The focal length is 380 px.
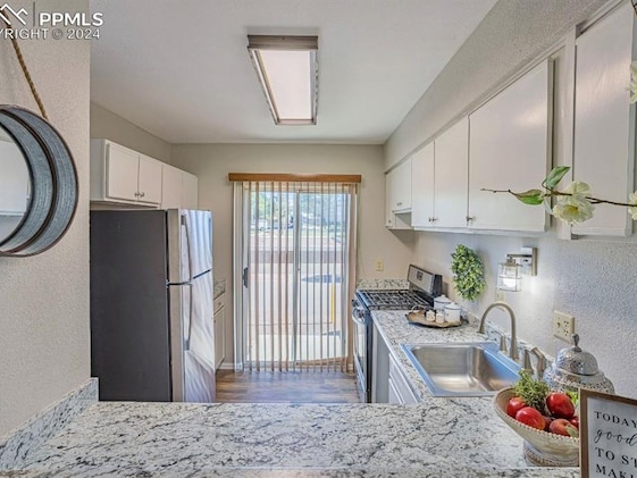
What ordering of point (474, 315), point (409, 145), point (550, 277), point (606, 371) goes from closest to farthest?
point (606, 371) → point (550, 277) → point (474, 315) → point (409, 145)

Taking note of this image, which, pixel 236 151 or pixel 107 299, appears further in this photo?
pixel 236 151

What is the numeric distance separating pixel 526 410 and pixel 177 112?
299 centimetres

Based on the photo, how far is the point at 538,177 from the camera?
1184 millimetres

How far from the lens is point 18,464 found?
868 millimetres

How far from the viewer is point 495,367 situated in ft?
6.21

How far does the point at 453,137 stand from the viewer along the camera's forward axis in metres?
1.98

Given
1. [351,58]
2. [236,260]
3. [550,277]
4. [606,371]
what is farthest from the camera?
[236,260]

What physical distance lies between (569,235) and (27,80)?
4.78 feet

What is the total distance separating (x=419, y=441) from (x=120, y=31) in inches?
80.8

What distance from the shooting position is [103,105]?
282 cm

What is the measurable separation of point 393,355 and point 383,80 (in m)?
1.63

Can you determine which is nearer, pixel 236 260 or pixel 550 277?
pixel 550 277

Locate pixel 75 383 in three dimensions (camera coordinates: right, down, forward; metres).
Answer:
(-0.70, 0.41, 1.09)

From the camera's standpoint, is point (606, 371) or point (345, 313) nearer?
point (606, 371)

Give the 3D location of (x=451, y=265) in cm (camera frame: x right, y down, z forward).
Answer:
(96, 19, 270)

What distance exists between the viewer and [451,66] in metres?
2.01

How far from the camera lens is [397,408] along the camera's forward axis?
4.12ft

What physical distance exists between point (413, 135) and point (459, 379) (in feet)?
5.58

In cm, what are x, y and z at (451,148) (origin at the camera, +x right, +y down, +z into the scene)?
(71, -49, 201)

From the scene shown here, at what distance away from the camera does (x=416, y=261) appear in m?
3.96

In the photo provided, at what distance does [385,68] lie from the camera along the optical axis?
2.15 metres

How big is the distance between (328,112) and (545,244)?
1890 mm
